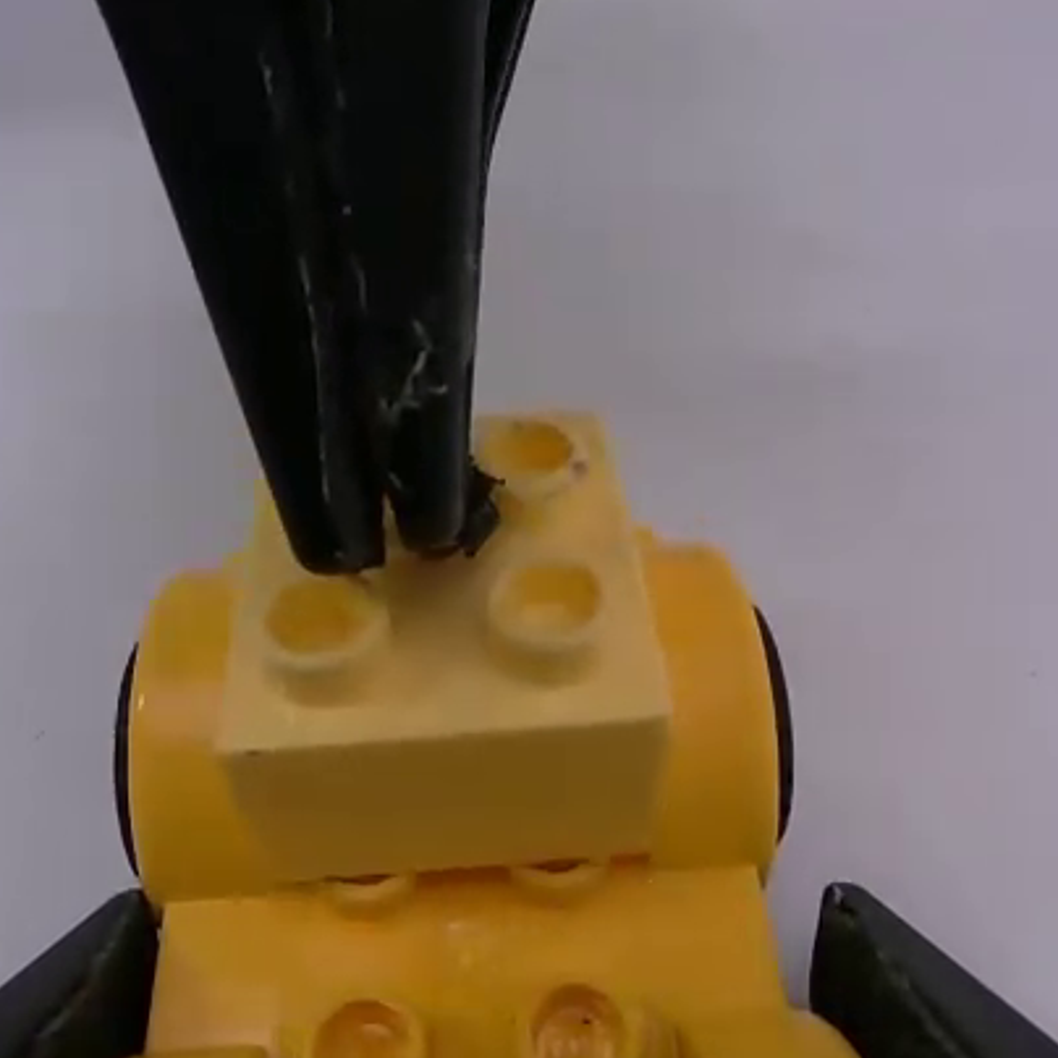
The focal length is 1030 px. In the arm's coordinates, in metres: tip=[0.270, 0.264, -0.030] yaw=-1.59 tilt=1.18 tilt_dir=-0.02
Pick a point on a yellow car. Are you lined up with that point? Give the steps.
Yellow car: pixel (456, 941)
Spot straight below the gripper: (495, 951)
Gap right in the image ~ -0.003 m
Gap up in the image ~ -0.003 m
Image right, in the arm's axes = (cos(yaw), sin(yaw)) = (cos(-1.59), sin(-1.59)) = (-0.019, -1.000)
Image up, in the arm's axes = (-sin(yaw), cos(yaw)) = (1.000, -0.019)
Move = gap right * image right + gap up * image up = -0.003 * (-0.019, -1.000) + (-0.003) * (1.000, -0.019) = (-0.003, 0.003) m
New position = tip + move = (0.270, 0.264) + (-0.003, 0.003) = (0.267, 0.267) m
Distance to move = sqrt((-0.003)**2 + 0.003**2) = 0.004 m
Lined up (within 0.02 m)? 0.004 < 0.02, so yes
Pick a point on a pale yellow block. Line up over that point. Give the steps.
Pale yellow block: pixel (446, 721)
Spot straight below the gripper: (495, 951)
Gap right in the image ~ -0.003 m
Gap up in the image ~ 0.004 m
Image right, in the arm's axes = (cos(yaw), sin(yaw)) = (cos(-1.59), sin(-1.59)) = (-0.019, -1.000)
Image up, in the arm's axes = (-sin(yaw), cos(yaw)) = (1.000, -0.019)
Move = gap right * image right + gap up * image up = -0.003 * (-0.019, -1.000) + 0.004 * (1.000, -0.019) = (0.004, 0.003) m
New position = tip + move = (0.270, 0.264) + (0.004, 0.003) = (0.274, 0.267) m
Distance to move = sqrt(0.004**2 + 0.003**2) = 0.005 m
Lined up already (within 0.02 m)? 0.005 < 0.02, so yes
